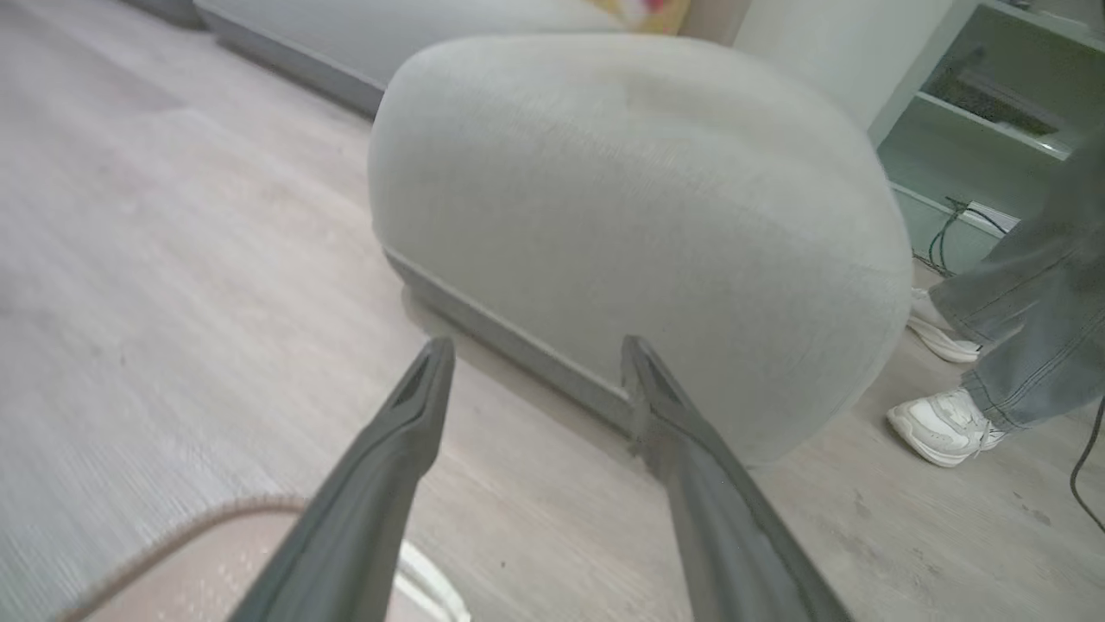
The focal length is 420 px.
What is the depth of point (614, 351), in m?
0.433
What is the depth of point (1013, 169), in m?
1.185
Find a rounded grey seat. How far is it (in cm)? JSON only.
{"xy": [640, 189], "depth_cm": 37.4}
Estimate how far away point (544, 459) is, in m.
0.524
